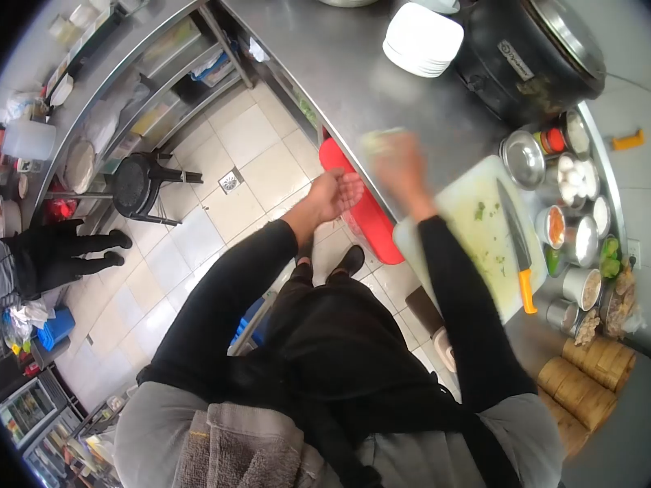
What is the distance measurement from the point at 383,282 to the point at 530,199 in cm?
96.0

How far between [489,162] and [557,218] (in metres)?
0.255

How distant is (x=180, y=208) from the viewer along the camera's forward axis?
1363 millimetres

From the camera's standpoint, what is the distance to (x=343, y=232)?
1348 millimetres

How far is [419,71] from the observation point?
423 mm

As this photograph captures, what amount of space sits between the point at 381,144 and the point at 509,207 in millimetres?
345

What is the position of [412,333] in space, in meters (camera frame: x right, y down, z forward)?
(0.532, 0.559, 1.422)

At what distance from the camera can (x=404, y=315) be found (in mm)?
1403

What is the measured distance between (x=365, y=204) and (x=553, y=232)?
564mm

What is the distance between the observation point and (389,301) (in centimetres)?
140.2

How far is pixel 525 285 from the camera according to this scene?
49.1cm

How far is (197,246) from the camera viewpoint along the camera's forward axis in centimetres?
136.7

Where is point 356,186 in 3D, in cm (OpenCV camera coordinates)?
(6.4, -12.2, 52.3)

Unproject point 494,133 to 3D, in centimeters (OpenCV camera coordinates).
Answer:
(45.9, -30.9, 52.8)

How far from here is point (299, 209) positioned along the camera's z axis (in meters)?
0.432

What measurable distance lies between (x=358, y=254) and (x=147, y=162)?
117.9 cm

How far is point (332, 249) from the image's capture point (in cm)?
135.4

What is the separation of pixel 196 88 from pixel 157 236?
0.951 meters
